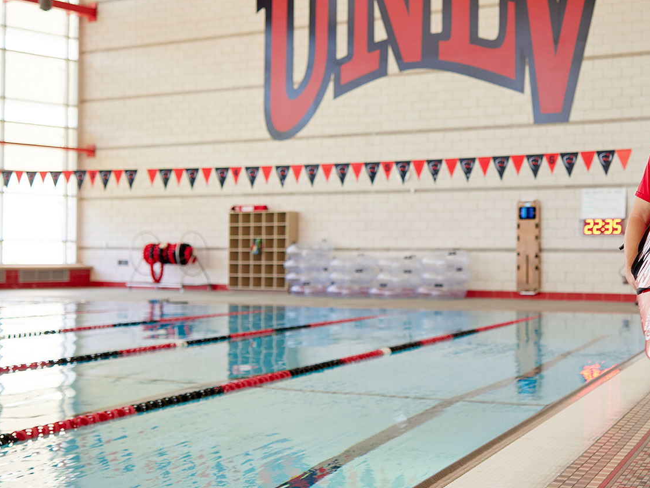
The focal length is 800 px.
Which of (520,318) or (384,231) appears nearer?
(520,318)

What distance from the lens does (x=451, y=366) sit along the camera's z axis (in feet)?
21.6

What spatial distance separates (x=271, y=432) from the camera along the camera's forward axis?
430 cm

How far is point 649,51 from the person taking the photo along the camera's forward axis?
13.6m

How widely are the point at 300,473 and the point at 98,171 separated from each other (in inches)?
690

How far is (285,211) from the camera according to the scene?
681 inches

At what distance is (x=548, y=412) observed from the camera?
4.58 meters

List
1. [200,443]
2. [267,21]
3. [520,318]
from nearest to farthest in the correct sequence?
1. [200,443]
2. [520,318]
3. [267,21]

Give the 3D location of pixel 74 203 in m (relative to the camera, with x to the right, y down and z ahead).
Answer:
(-6.16, -1.00, 20.28)

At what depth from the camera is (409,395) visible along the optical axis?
17.4 feet

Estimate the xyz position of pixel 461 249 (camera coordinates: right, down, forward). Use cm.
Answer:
(265, 10, 1543)

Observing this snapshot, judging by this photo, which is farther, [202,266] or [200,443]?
[202,266]

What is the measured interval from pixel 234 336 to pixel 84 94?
13069 mm

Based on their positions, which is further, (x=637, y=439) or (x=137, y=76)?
(x=137, y=76)

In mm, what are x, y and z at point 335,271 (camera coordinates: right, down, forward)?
(217, 564, 16341)

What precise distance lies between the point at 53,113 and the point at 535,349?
1565cm

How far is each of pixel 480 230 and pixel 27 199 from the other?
11176mm

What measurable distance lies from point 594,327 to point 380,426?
6083mm

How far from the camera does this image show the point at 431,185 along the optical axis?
51.4 feet

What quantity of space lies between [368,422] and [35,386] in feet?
8.44

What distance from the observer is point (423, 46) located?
51.2ft

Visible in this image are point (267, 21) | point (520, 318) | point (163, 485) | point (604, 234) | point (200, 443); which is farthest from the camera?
point (267, 21)

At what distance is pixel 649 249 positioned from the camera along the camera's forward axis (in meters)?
2.30
